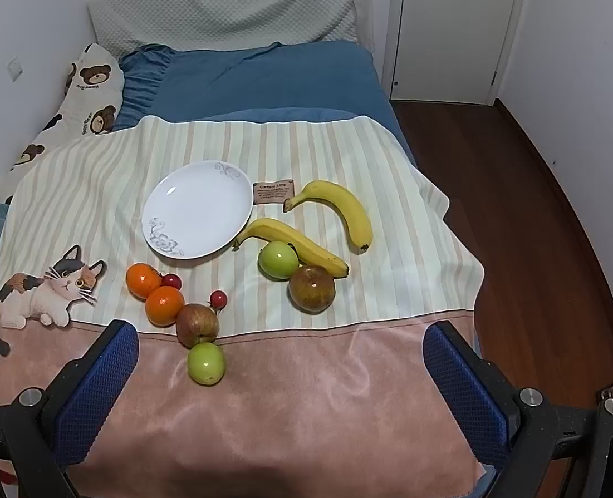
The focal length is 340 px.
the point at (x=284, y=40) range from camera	5 feet.
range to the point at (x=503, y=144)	6 feet.
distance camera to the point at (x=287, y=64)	5 feet.
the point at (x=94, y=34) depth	4 feet.
